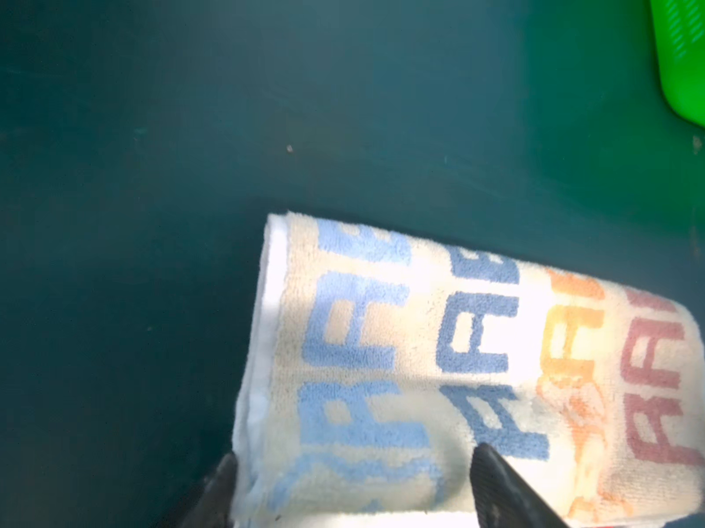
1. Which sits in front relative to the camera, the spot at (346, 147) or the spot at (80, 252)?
spot at (80, 252)
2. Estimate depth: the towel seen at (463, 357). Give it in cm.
12.5
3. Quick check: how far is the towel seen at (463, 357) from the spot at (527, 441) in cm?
3.8
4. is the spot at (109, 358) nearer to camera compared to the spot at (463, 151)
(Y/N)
Y
